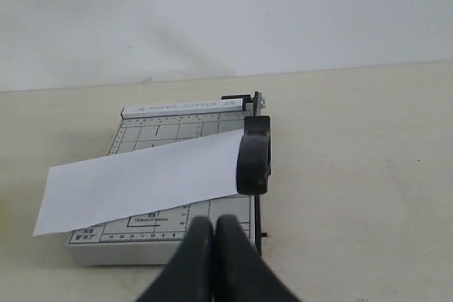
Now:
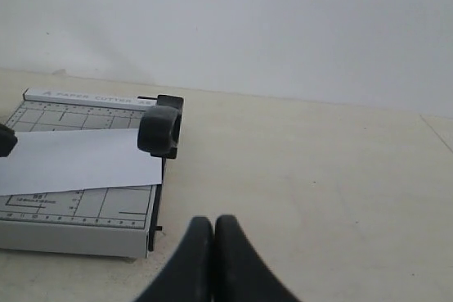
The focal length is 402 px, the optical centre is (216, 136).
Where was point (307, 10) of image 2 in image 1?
out of view
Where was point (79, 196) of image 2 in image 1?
[187, 210]
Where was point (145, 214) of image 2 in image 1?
[248, 222]
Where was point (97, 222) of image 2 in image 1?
hidden
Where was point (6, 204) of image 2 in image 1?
[127, 226]
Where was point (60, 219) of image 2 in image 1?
[174, 236]
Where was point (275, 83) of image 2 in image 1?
[360, 52]
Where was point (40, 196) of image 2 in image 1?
[153, 214]
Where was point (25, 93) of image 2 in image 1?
[122, 113]
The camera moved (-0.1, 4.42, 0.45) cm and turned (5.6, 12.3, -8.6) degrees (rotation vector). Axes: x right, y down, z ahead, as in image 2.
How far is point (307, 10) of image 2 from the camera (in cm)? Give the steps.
Same point in image 1: out of view, so can't triangulate
Depth ≈ 57.2 cm
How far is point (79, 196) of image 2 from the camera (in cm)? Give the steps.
Same point in image 1: (187, 210)
Lens distortion: small
With the camera's turn undone = (187, 210) rotated by (-5.6, -12.3, 8.6) degrees = (81, 243)
Parallax in y = 243 - 196 = 47 px
Pixels from centre = 243 - 136 = 107 px
Depth = (focal length × move down - pixels from centre × move ahead) / parallax = (402 × 4.42 - 107 × 0.45) / 47 = (1776.84 - 48.15) / 47 = 1728.69 / 47 = 36.8 cm
